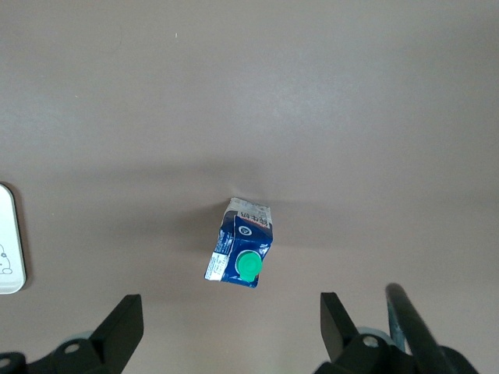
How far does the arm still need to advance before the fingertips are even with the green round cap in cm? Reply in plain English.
The approach depth from the fingertips to the green round cap is about 20.0 centimetres.
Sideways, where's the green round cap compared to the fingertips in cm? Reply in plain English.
The side-to-side move that centers the gripper on the green round cap is 0.9 centimetres right.
